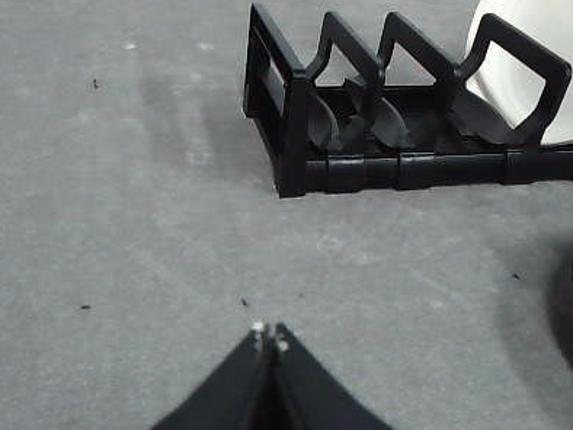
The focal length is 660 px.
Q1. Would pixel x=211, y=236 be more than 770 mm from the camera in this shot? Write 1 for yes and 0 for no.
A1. 0

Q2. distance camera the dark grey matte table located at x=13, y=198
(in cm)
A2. 35.9 cm

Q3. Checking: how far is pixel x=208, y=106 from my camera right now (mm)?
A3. 478 mm

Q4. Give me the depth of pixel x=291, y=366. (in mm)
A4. 109 mm

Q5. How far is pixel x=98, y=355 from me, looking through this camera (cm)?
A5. 27.6 cm

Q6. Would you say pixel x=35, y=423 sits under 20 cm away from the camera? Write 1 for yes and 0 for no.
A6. 0

